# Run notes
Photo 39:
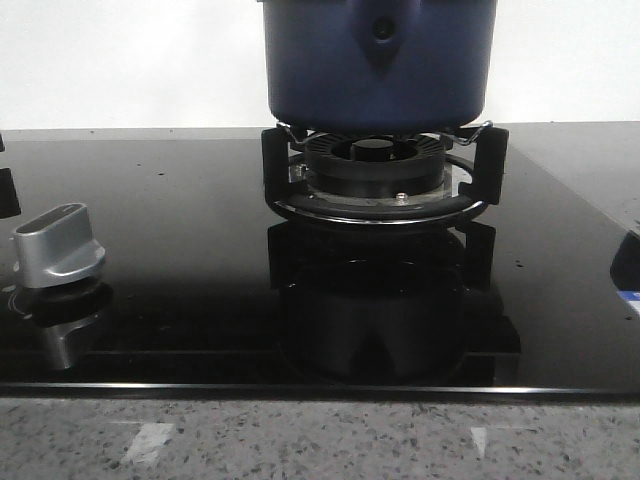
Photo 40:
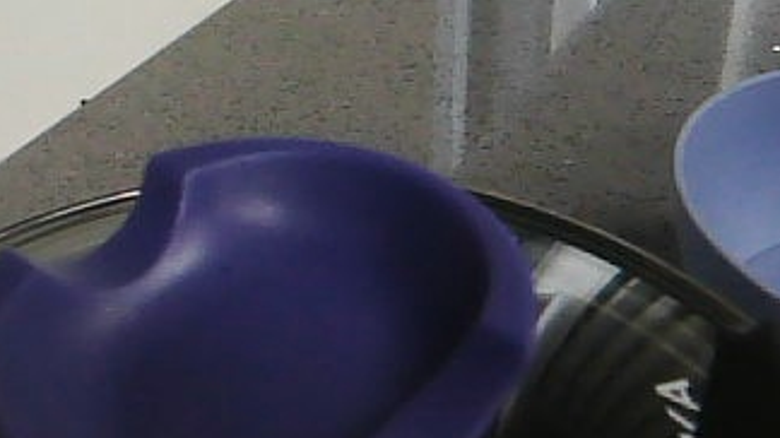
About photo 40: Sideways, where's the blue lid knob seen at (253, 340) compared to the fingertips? Left 0.009 m
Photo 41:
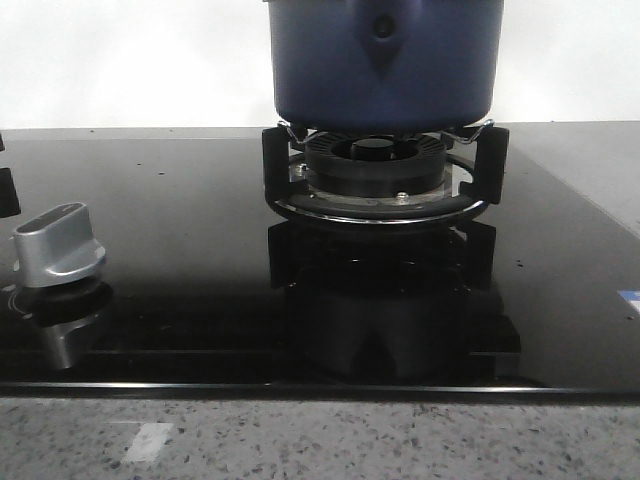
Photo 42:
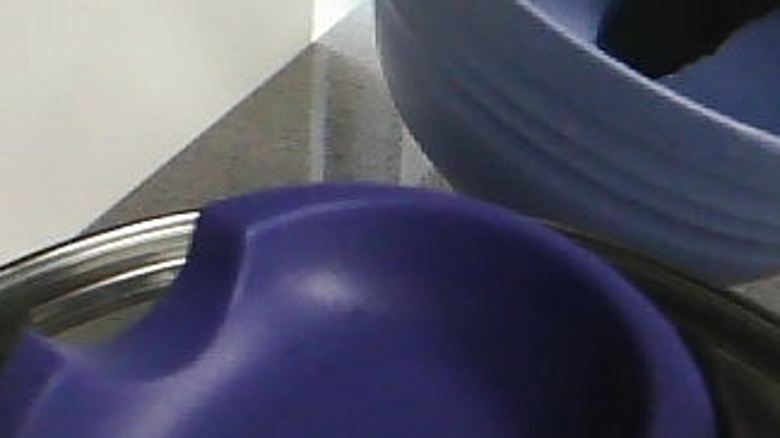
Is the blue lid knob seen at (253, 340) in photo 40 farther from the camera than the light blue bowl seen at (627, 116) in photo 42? No
